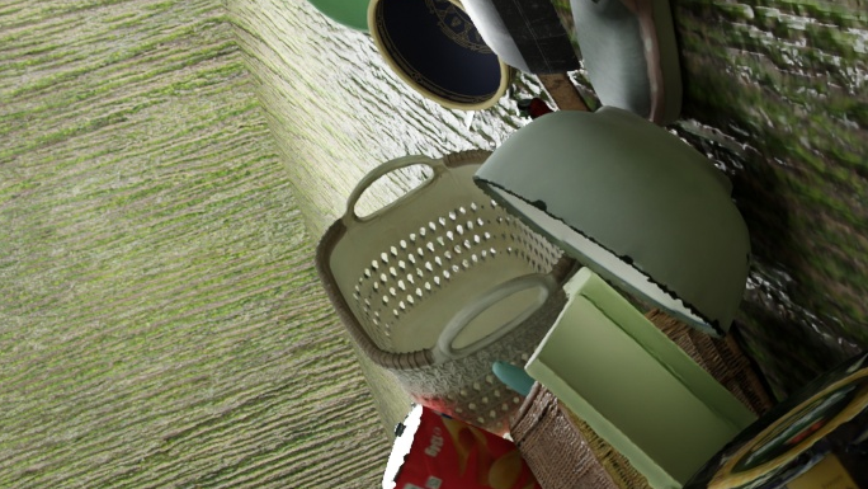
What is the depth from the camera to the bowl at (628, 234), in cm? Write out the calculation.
Edges: (503, 142), (739, 309)
Actual size across the line of sight ~ 15.0 cm
Size in pixels = sqrt((739 - 503)**2 + (309 - 142)**2) = 289 px
Focal length ~ 1160 px
Depth = focal length * actual size / size in pixels = 1160 * 15.0 / 289 = 60.2 cm
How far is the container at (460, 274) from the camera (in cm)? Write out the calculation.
Edges: (356, 183), (520, 403)
Actual size across the line of sight ~ 21.8 cm
Size in pixels = sqrt((520 - 356)**2 + (403 - 183)**2) = 274 px
Depth = focal length * actual size / size in pixels = 1160 * 21.8 / 274 = 92.3 cm
